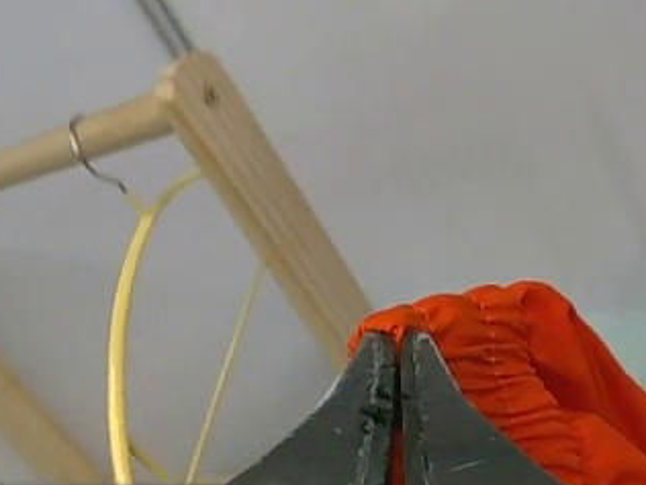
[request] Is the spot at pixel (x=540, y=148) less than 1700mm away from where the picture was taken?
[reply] Yep.
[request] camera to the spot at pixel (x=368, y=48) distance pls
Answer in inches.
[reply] 37.1in.
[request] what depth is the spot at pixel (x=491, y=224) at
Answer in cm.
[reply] 102.1cm.
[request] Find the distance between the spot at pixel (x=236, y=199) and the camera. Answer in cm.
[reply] 48.3cm.
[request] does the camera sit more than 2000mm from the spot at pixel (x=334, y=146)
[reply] Nope.
